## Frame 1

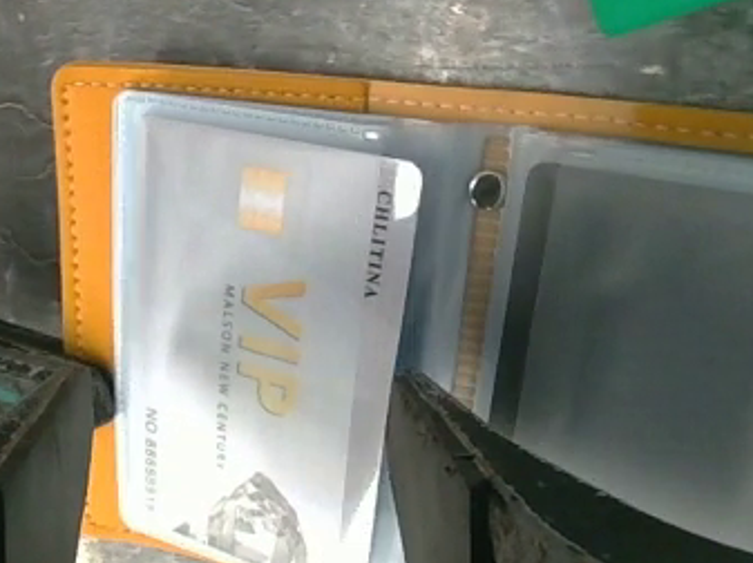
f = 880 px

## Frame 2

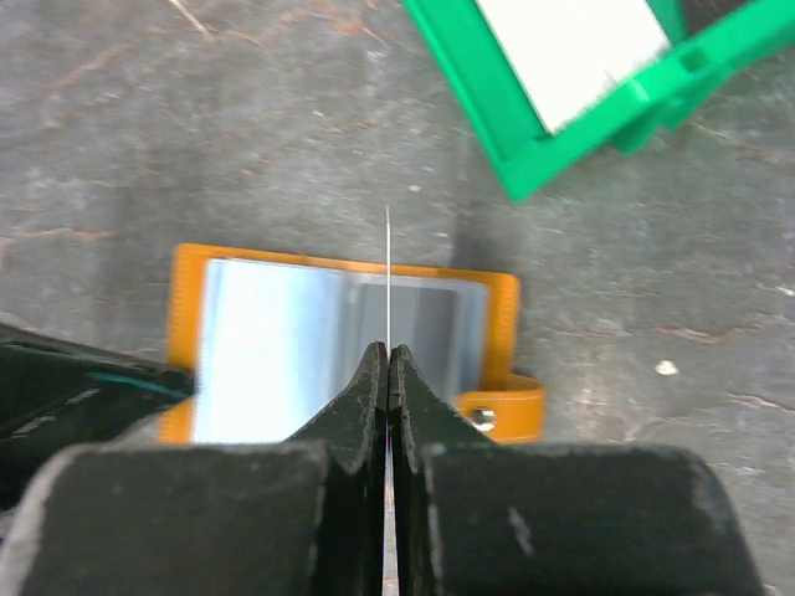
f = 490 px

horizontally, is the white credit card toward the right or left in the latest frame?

right

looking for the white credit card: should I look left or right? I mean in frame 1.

left

